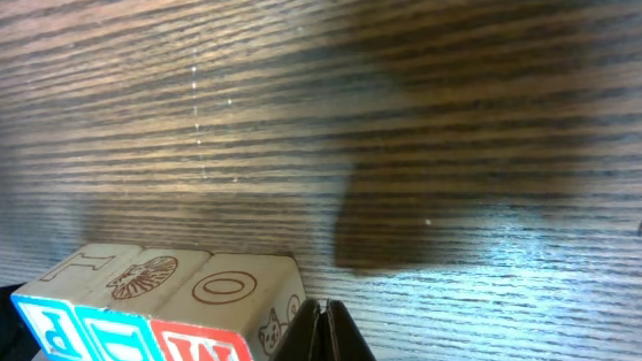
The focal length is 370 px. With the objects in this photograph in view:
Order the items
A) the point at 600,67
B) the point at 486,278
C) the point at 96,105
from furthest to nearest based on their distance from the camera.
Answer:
the point at 96,105 → the point at 486,278 → the point at 600,67

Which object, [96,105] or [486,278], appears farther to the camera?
[96,105]

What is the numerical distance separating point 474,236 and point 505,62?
1.56 inches

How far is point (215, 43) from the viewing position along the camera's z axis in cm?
9.1

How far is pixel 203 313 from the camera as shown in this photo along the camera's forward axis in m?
0.094

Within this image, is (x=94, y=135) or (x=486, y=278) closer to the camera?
(x=486, y=278)

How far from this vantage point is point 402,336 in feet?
0.358

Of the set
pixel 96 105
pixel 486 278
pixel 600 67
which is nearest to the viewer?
pixel 600 67

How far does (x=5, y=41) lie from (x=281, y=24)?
3.74 inches

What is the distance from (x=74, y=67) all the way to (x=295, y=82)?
71 mm

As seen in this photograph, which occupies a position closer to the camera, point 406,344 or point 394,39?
point 394,39

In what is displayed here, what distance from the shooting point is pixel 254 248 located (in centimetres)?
11.5

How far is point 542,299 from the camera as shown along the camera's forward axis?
8.9 cm

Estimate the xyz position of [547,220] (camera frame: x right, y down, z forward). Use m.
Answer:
(0.049, 0.009, 0.081)

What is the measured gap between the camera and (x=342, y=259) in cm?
10.5

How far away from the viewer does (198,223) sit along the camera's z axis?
119 mm

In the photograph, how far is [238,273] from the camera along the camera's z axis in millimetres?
108

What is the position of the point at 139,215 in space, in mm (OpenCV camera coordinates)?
(-62, 12, 127)

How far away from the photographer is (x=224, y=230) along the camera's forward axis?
0.116 m

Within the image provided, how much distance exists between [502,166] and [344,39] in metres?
0.043

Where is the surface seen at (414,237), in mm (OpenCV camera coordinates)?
(24, 14, 94)

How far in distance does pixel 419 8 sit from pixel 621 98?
40 millimetres
